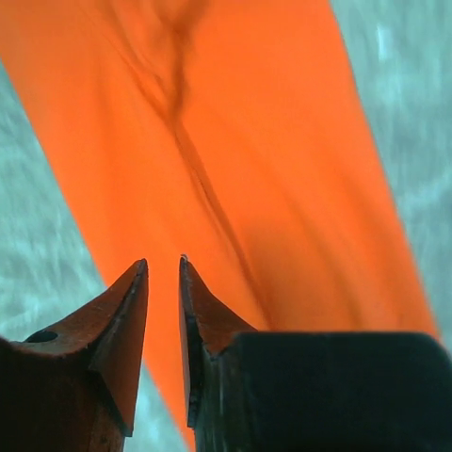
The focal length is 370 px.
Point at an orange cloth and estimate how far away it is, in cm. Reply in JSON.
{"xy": [200, 124], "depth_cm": 22.8}
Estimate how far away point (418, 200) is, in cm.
22.4
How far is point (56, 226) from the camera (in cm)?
27.0
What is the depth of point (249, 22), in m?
0.21
